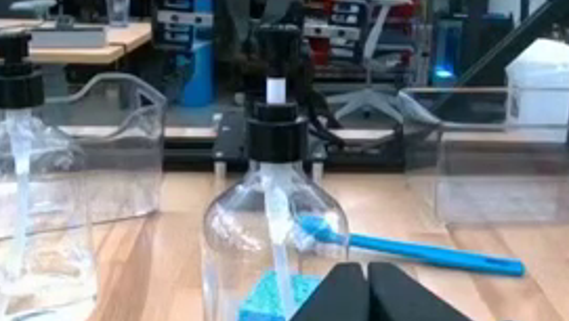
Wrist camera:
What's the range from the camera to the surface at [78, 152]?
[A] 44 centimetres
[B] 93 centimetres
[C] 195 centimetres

[A] 44 centimetres

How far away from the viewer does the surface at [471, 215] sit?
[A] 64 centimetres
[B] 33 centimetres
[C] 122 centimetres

[A] 64 centimetres

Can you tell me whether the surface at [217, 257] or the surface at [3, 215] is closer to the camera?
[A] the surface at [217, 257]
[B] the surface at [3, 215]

[A] the surface at [217, 257]

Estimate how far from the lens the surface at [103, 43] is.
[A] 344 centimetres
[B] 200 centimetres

[B] 200 centimetres

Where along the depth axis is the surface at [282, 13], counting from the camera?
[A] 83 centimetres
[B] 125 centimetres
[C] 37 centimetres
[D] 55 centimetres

[D] 55 centimetres

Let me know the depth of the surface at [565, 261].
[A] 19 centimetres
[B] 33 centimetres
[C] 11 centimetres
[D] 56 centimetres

[D] 56 centimetres

